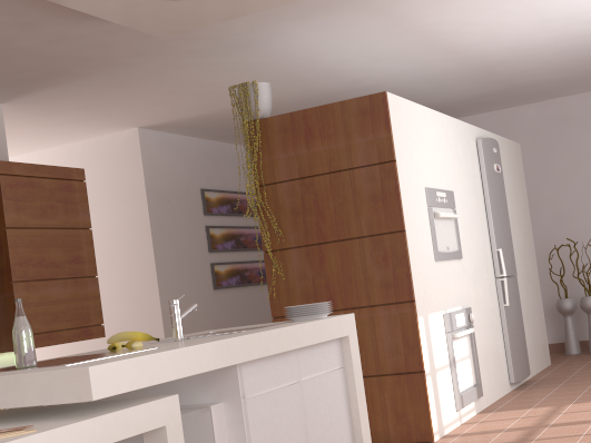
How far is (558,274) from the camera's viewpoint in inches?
389

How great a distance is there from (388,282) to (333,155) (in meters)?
0.81

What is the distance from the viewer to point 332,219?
5.78 metres

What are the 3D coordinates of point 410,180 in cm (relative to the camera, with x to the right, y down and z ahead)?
(67, -24, 583)

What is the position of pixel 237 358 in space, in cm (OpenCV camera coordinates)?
(-22, 51, 365)

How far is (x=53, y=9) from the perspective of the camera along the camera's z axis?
16.2 feet

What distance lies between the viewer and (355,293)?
225 inches

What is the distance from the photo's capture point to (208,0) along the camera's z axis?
186 inches

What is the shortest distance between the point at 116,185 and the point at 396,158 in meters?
3.51

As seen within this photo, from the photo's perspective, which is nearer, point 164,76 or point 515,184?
point 164,76

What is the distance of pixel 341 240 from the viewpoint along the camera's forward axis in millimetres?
5774

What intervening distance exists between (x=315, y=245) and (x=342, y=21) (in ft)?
4.41

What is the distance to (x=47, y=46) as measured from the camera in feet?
18.3

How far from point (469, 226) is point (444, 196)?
1.94 ft

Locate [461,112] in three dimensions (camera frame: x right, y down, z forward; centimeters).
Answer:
(165, -108, 999)

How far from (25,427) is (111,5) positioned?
7.95 feet

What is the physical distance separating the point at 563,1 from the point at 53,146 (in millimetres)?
4579

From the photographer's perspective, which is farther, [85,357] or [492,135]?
[492,135]

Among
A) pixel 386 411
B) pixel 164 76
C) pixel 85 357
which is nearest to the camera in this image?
pixel 85 357

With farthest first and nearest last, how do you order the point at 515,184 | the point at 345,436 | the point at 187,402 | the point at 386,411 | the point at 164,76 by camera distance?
1. the point at 515,184
2. the point at 164,76
3. the point at 386,411
4. the point at 345,436
5. the point at 187,402

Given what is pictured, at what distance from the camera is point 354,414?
467cm

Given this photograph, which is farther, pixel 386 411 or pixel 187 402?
pixel 386 411

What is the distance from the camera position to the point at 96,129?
8205 millimetres
